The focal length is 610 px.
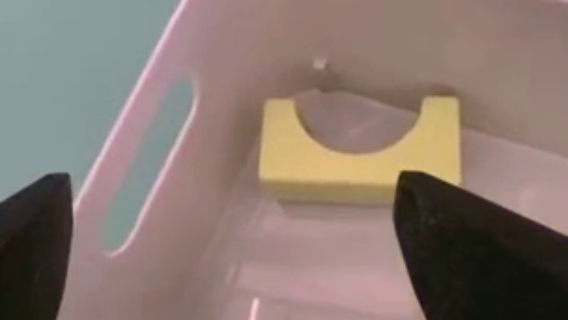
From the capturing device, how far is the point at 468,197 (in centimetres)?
9.9

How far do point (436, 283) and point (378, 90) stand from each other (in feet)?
0.441

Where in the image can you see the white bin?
[189,109]

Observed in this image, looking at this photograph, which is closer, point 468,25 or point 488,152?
point 468,25

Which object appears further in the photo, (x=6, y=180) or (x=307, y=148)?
(x=6, y=180)

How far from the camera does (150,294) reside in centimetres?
20.1

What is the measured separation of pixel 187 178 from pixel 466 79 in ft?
0.303

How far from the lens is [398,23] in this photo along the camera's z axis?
18.3cm

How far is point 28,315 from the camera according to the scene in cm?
8.1

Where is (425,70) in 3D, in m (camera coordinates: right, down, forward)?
(0.044, -0.029, 0.201)

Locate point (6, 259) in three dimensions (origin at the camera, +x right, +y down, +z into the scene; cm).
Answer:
(-3.4, 1.2, 7.2)

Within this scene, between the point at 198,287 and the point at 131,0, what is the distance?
0.138 metres

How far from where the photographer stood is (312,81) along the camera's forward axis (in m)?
0.235

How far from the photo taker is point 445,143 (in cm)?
19.3

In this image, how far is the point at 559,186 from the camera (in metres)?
0.214

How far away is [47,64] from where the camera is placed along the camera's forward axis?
0.275m

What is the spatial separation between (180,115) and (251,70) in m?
0.054

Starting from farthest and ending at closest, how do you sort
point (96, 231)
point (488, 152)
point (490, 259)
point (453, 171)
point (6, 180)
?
point (6, 180) → point (488, 152) → point (453, 171) → point (96, 231) → point (490, 259)
